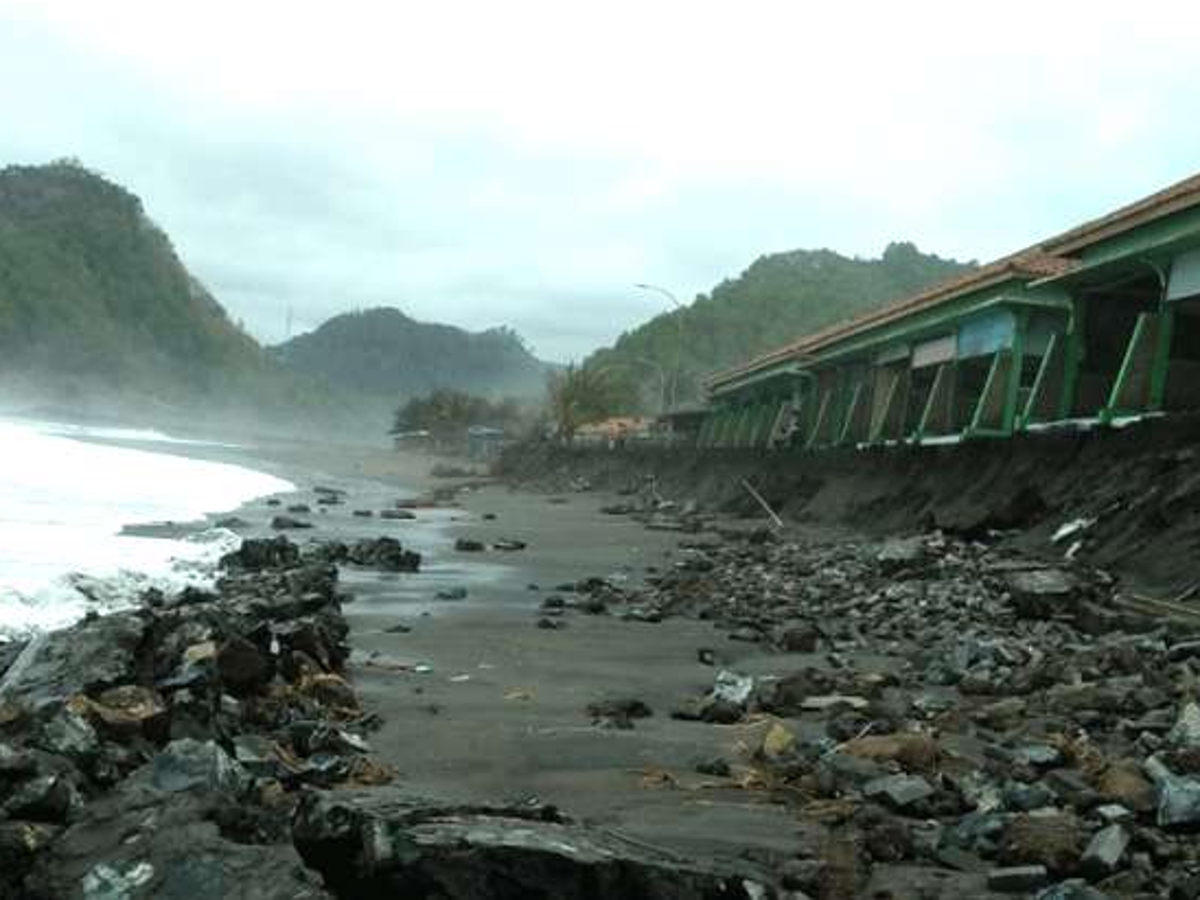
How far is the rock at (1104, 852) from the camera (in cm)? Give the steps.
Edge pixels: (1124, 826), (1086, 875)
Real size ≈ 20.3 cm
Apparent size = √((1124 - 1086)² + (875 - 826)²) = 62 px
Focal length ≈ 1240 px
Depth = focal length · real size / apparent size = 1240 · 20.3 / 62 = 406.0 cm
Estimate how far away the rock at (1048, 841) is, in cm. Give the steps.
Edge pixels: (1001, 838), (1086, 838)
Real size ≈ 29.5 cm
Apparent size = 1086 - 1001 = 85 px
Depth = focal length · real size / apparent size = 1240 · 29.5 / 85 = 430.4 cm
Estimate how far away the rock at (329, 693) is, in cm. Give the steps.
Edge pixels: (303, 680), (360, 708)
Real size ≈ 38.1 cm
Apparent size = √((360 - 303)² + (708 - 680)²) = 64 px
Depth = focal length · real size / apparent size = 1240 · 38.1 / 64 = 738.2 cm
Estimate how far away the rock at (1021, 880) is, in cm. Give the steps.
Edge pixels: (986, 882), (1049, 876)
Real size ≈ 20.7 cm
Apparent size = √((1049 - 986)² + (882 - 876)²) = 63 px
Depth = focal length · real size / apparent size = 1240 · 20.7 / 63 = 407.4 cm
